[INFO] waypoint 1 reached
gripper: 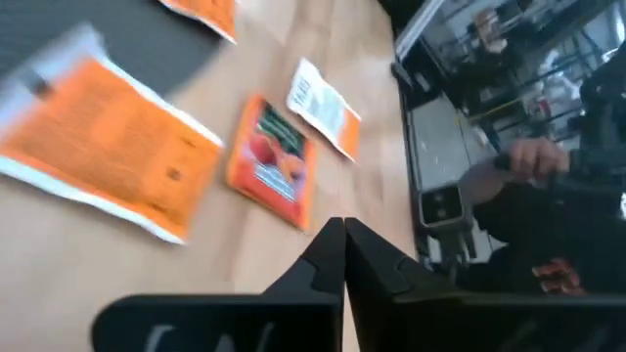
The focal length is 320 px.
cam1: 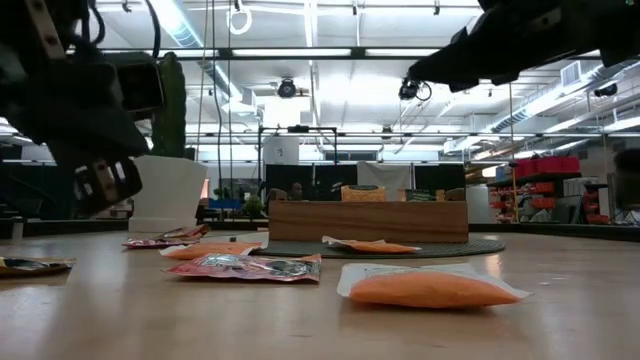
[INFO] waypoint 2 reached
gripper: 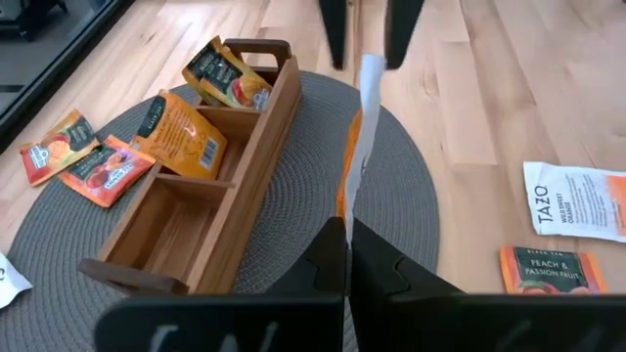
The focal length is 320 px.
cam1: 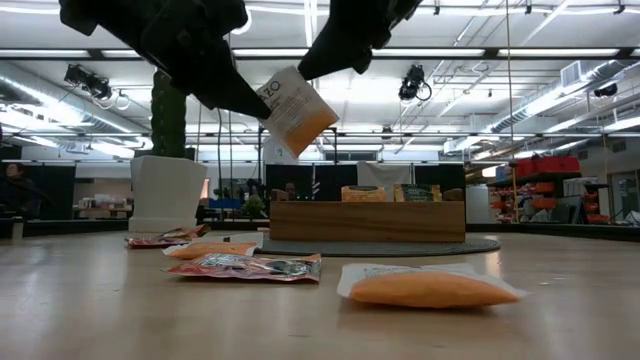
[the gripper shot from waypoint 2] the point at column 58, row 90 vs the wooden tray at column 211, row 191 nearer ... the wooden tray at column 211, row 191
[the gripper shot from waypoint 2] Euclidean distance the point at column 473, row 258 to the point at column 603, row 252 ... 9 cm
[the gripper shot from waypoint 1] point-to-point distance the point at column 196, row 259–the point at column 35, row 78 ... 9 cm
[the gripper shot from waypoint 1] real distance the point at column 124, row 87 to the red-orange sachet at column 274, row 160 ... 9 cm
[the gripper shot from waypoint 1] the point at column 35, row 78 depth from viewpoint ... 12 cm
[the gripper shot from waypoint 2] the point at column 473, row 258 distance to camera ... 23 cm
